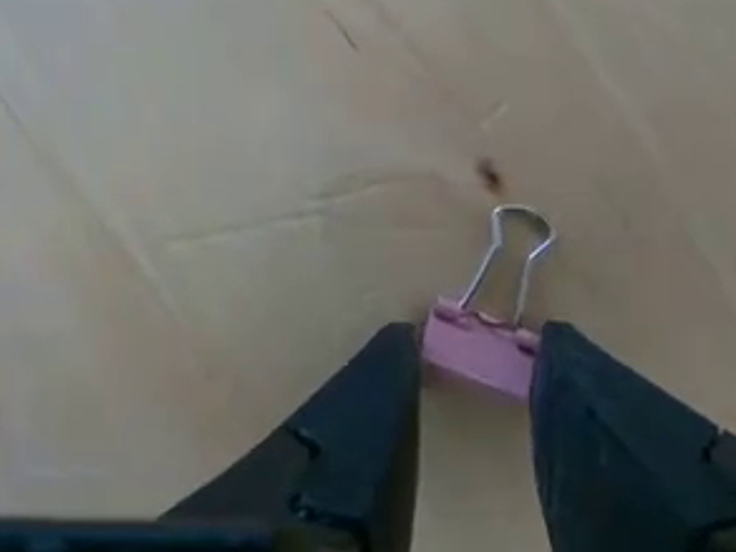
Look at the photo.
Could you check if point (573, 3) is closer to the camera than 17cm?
Yes

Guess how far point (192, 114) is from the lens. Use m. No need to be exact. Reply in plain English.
Seen from the camera, point (192, 114) lies at a depth of 0.11m.

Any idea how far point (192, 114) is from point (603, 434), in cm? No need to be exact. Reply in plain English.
The 3D distance between point (192, 114) and point (603, 434) comes to 6cm.

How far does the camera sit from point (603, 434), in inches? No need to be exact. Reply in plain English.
Along the camera's viewing axis, point (603, 434) is 3in out.

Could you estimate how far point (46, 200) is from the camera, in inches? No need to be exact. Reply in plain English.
The camera sees point (46, 200) at a depth of 4in.

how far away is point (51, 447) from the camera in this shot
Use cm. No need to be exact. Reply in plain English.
In this image, the depth of point (51, 447) is roughly 11cm.

